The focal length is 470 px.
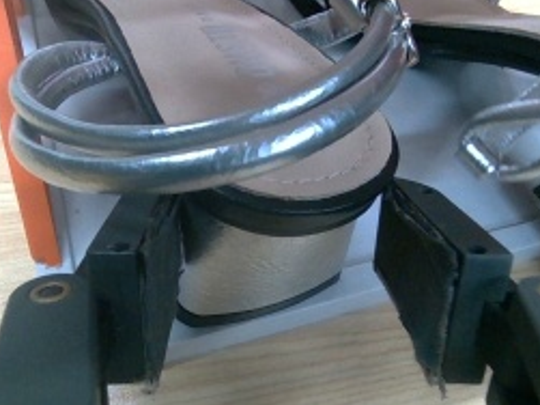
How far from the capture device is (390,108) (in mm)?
197

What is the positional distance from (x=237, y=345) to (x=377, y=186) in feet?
0.23

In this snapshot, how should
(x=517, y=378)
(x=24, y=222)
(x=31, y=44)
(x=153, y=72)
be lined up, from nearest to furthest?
1. (x=517, y=378)
2. (x=153, y=72)
3. (x=24, y=222)
4. (x=31, y=44)

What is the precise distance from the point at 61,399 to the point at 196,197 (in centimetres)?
4.4

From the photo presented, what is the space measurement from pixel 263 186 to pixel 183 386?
71 millimetres

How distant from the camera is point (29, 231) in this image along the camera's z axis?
118mm

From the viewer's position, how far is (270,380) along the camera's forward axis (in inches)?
5.08

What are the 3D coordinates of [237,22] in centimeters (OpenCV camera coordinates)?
(-0.8, -4.3, 11.4)

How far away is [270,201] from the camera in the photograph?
79mm

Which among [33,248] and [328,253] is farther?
[33,248]

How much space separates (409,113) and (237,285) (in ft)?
0.42

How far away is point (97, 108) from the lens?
0.527ft

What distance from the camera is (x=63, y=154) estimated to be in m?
0.08

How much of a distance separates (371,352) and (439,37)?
115 millimetres

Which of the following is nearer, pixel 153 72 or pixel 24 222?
pixel 153 72

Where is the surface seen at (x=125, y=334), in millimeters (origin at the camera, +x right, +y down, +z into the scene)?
(-24, 22, 74)

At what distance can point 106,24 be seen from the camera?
0.12m

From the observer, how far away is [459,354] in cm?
8.0

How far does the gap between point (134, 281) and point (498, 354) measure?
0.06m

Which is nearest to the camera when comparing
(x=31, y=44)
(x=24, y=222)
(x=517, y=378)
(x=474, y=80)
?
(x=517, y=378)

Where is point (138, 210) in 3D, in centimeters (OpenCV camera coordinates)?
(-2.4, 0.1, 8.6)

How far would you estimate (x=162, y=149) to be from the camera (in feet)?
0.24

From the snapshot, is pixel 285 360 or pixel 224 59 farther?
pixel 285 360
